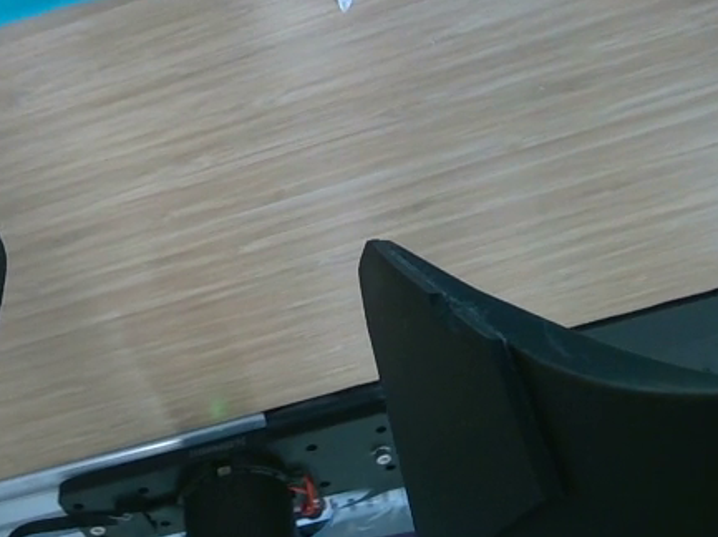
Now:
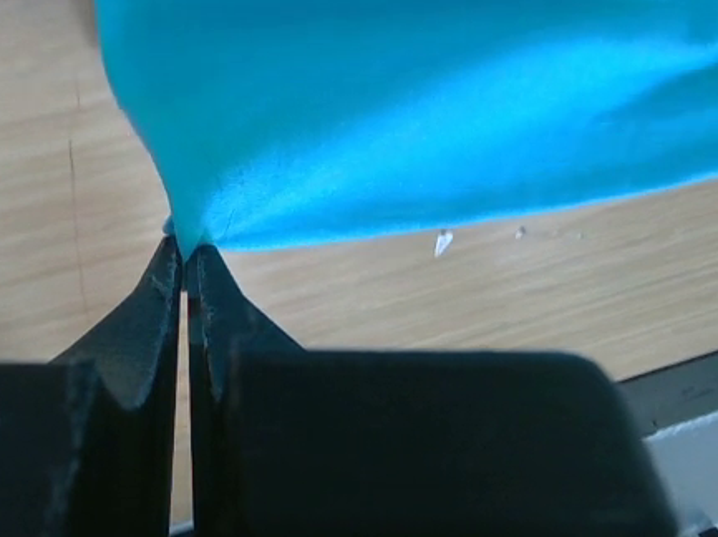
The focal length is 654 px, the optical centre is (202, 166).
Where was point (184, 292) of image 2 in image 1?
on the gripper
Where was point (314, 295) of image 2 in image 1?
[173, 78]
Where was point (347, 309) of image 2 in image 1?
[235, 104]
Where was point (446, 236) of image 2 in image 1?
out of view
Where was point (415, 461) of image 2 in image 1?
on the gripper
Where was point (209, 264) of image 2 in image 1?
on the gripper
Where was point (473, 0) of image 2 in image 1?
out of view
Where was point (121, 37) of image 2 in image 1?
out of view
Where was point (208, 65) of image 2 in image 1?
out of view
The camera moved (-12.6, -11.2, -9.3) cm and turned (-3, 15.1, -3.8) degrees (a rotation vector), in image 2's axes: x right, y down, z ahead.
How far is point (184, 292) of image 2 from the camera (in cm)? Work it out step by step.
Same point in image 1: it moves with the camera, so can't triangulate
Estimated depth ~ 10.9 cm
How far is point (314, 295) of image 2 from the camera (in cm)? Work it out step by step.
Same point in image 1: (173, 78)
Lens distortion: small
With the camera's turn undone = (173, 78) rotated by (3, -15.1, 3.8) degrees = (1, 30)
Shift in x = 1 - 314 = -313 px
Pixels from centre = 1 - 202 = -201 px
Depth = (focal length * move right - pixels from centre * move ahead) / shift = (654 * (-12.6) - (-201) * (-9.3)) / (-313) = (-8240.4 - 1869.3) / (-313) = -10109.7 / (-313) = 32.3 cm
